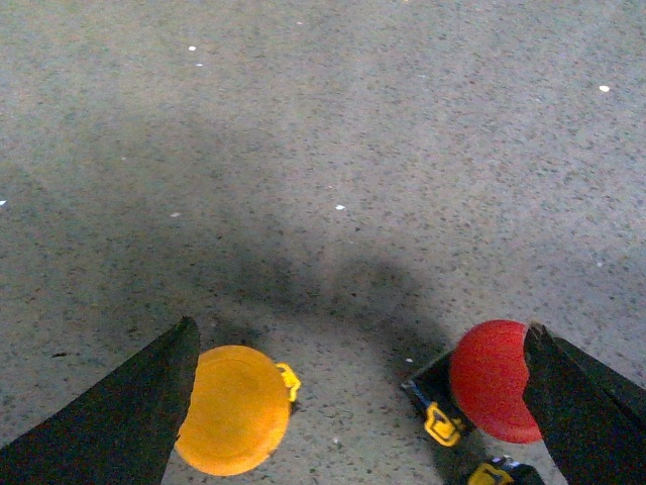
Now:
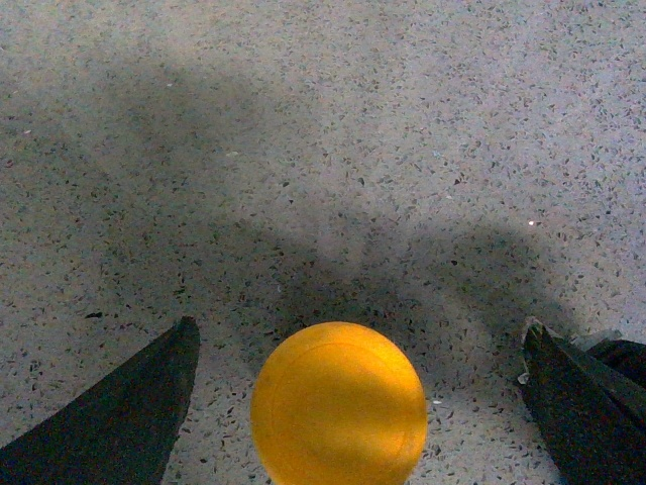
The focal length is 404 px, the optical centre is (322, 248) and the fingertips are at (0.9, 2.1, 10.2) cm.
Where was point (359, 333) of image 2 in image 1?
[243, 352]
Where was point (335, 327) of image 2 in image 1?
[228, 349]
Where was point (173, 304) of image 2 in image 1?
[126, 341]
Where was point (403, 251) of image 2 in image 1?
[313, 287]
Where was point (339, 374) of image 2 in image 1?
[228, 380]
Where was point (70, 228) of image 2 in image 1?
[38, 283]
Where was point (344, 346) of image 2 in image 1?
[233, 361]
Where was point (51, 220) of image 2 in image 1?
[22, 277]
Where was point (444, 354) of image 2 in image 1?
[345, 368]
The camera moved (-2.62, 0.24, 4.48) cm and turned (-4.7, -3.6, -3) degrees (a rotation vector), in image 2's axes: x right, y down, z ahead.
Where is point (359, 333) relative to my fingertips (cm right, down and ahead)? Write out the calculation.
In image 1: (243, 352)
Lens distortion: small
Without the rotation = (243, 352) rotated by (4.7, 3.6, 3) degrees = (266, 313)
Shift in x = 266 − 359 = -93 px
Pixels from centre = 266 − 322 = -56 px
Depth = (focal length × move right − pixels from centre × move ahead) / shift = (404 × (-2.62) − (-56) × 4.48) / (-93) = (-1058.48 − (-250.88)) / (-93) = -807.6 / (-93) = 8.7 cm
Right of the camera = (x − centre x) × depth / focal length = (359 − 322) × 8.7 / 404 = 0.8 cm
Down from the camera = (y − centre y) × depth / focal length = (333 − 248) × 8.7 / 404 = 1.8 cm
Offset = (right, down, depth) − fingertips = (0.8, 1.8, 8.7) − (0.9, 2.1, 10.2) = (-0.1, -0.3, -1.5) cm
If I closed now, would that point be between the fingertips? yes
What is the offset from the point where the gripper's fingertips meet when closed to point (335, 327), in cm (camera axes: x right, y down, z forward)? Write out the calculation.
In image 1: (228, 349)
Lens distortion: small
Without the rotation = (228, 349) rotated by (4.7, 3.6, 3) degrees = (252, 309)
Shift in x = 252 − 335 = -83 px
Pixels from centre = 252 − 322 = -70 px
Depth = (focal length × move right − pixels from centre × move ahead) / shift = (404 × (-2.62) − (-70) × 4.48) / (-83) = (-1058.48 − (-313.6)) / (-83) = -744.88 / (-83) = 9.0 cm
Right of the camera = (x − centre x) × depth / focal length = (335 − 322) × 9.0 / 404 = 0.3 cm
Down from the camera = (y − centre y) × depth / focal length = (327 − 248) × 9.0 / 404 = 1.8 cm
Offset = (right, down, depth) − fingertips = (0.3, 1.8, 9.0) − (0.9, 2.1, 10.2) = (-0.6, -0.3, -1.2) cm
If I closed now, would that point be between the fingertips? yes
